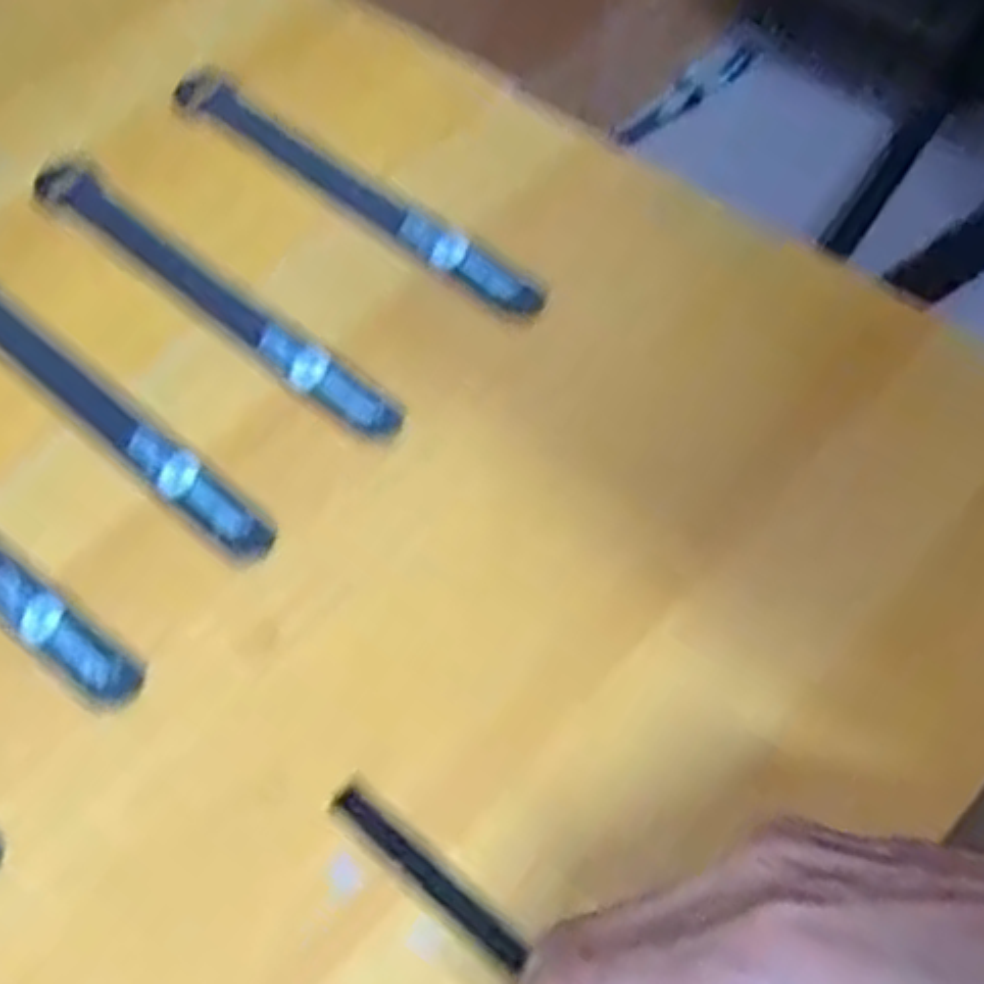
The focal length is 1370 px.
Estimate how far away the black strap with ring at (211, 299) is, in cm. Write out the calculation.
Opposite edges: (46, 171), (398, 429)
Physical span ≈ 16.2 cm
Apparent span = √((398 - 46)² + (429 - 171)²) = 436 px
Depth = focal length × physical span / apparent span = 1370 × 16.2 / 436 = 50.9 cm
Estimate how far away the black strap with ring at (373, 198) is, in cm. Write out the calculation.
Opposite edges: (183, 81), (540, 309)
Physical span ≈ 16.5 cm
Apparent span = √((540 - 183)² + (309 - 81)²) = 424 px
Depth = focal length × physical span / apparent span = 1370 × 16.5 / 424 = 53.3 cm
